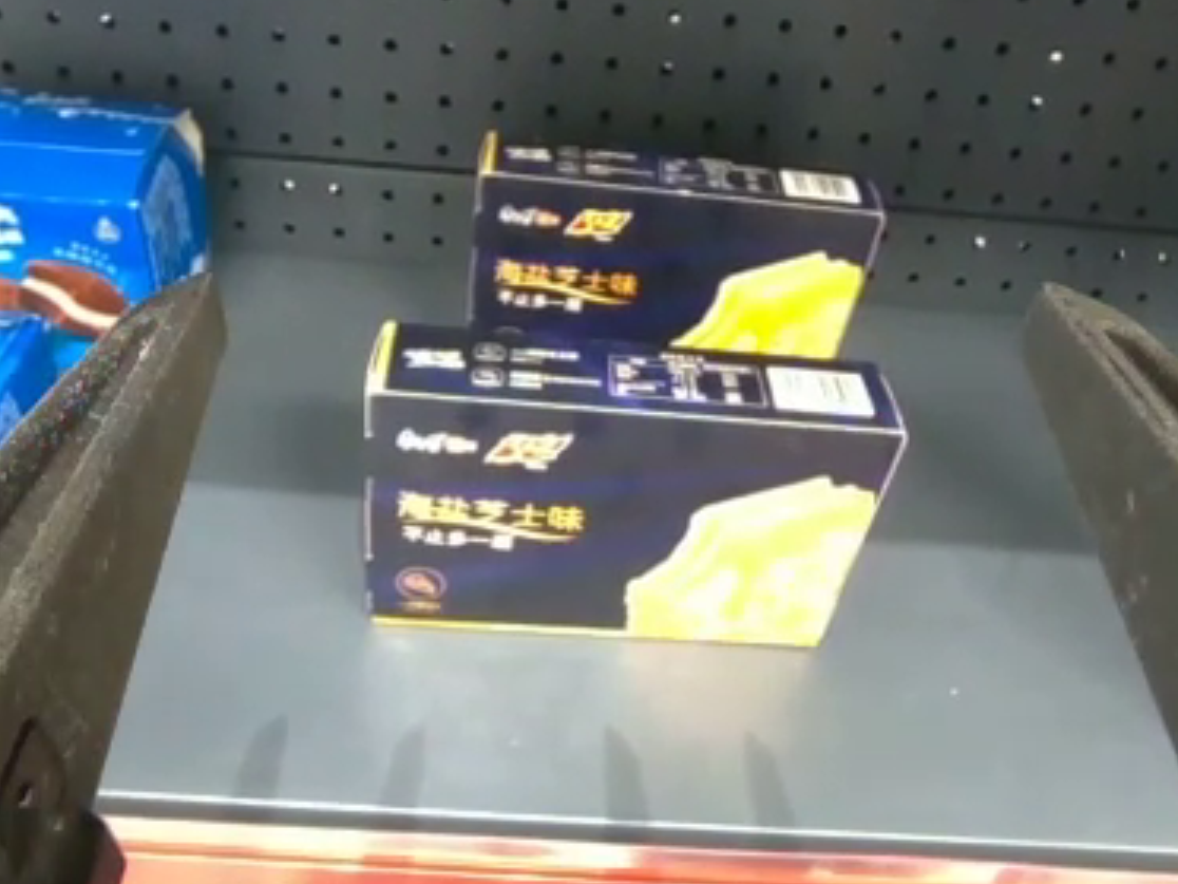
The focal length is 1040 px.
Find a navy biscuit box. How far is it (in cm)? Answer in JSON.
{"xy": [622, 489], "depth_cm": 31.8}
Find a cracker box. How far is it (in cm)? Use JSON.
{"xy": [638, 248], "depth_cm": 41.1}
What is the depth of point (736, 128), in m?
0.526
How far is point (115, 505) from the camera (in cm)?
9.3
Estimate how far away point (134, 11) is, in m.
0.489
